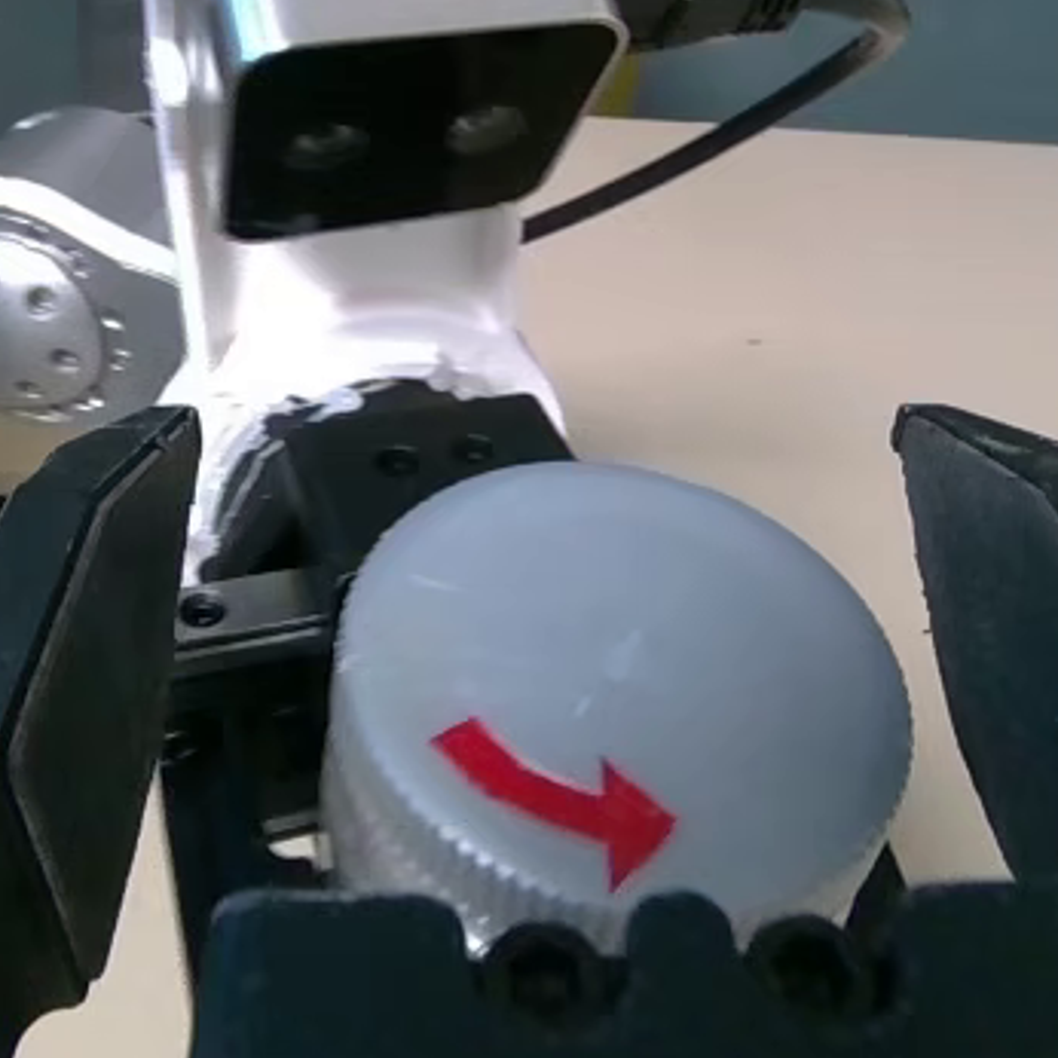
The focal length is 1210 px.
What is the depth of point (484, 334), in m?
0.179
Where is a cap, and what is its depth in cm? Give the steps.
Location: (619, 717)
Edge pixels: (332, 698), (909, 724)
Apparent size = √((909 - 332)² + (724 - 698)²) = 578 px
Actual size ≈ 4.7 cm
Depth = focal length · actual size / apparent size = 1210 · 4.7 / 578 = 9.8 cm
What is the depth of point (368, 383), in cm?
16.7
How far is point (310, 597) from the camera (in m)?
0.131
